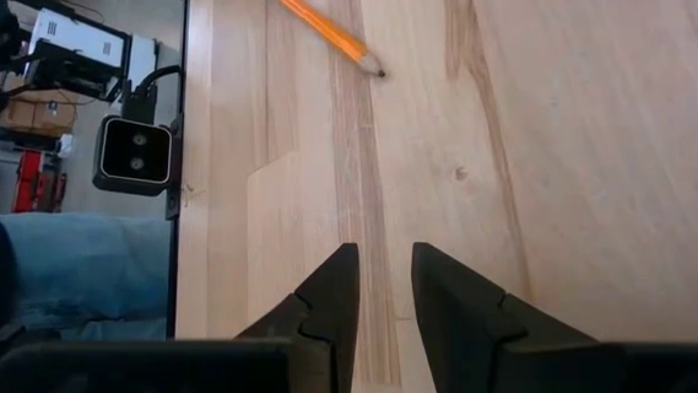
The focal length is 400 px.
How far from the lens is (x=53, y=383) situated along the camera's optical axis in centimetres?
3.6

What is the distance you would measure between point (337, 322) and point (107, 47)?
126.58 inches

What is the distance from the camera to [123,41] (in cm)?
271.2

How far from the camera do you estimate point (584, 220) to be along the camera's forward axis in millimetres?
99

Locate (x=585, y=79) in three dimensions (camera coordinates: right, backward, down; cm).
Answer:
(6.2, -10.3, -3.0)

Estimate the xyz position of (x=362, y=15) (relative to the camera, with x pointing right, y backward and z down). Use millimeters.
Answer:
(6, -167, -77)

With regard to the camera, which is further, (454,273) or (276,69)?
(276,69)

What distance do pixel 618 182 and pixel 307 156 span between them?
0.401 feet

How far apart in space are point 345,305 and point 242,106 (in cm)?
18.8

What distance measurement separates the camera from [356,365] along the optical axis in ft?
0.483

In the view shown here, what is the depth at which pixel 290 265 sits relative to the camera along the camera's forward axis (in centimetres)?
18.2

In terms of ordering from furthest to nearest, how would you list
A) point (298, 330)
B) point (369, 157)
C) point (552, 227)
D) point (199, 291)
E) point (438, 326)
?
point (199, 291) > point (369, 157) > point (552, 227) > point (438, 326) > point (298, 330)

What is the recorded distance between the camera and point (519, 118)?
114mm

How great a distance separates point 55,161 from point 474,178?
370.0 cm

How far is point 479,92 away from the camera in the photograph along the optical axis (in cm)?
12.5

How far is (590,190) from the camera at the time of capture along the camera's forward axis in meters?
0.099

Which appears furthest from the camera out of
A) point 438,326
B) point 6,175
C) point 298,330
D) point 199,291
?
point 6,175

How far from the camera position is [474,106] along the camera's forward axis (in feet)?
0.410

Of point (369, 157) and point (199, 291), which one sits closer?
point (369, 157)

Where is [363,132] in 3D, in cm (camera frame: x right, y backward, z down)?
(0.6, -15.8, -2.6)

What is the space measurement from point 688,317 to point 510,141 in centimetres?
5.7

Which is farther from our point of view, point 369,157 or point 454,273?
point 369,157

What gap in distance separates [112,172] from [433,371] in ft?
0.832
